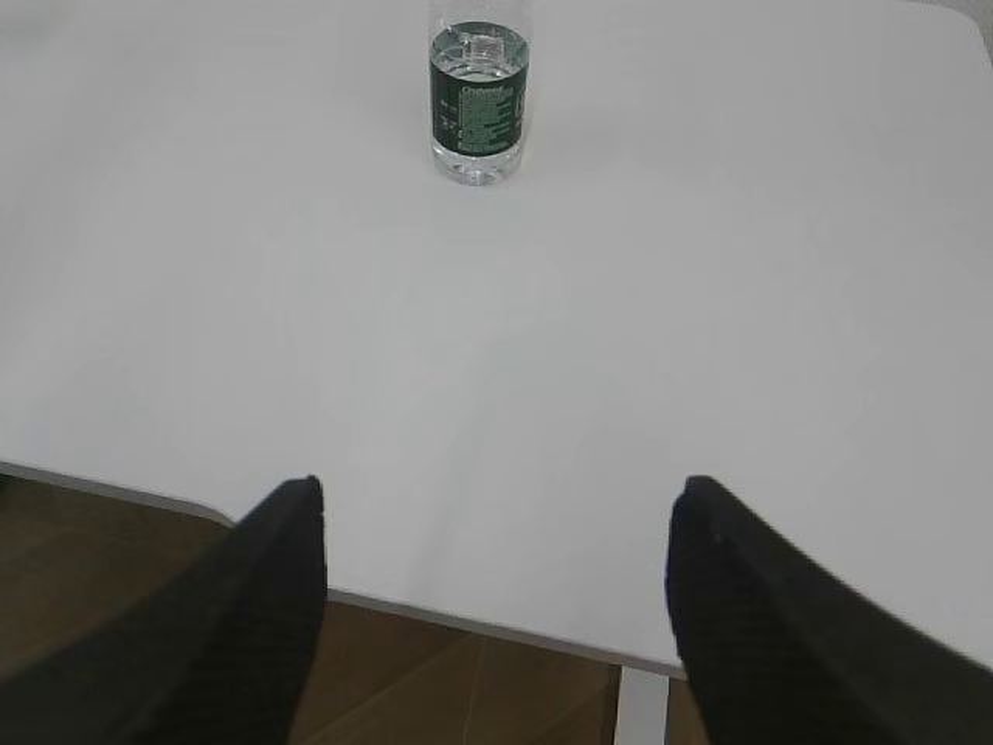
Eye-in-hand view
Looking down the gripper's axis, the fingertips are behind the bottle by 36.2 centimetres.
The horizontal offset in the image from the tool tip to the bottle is 0.1 centimetres to the left.
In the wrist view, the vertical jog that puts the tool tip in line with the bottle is 1.9 centimetres up.
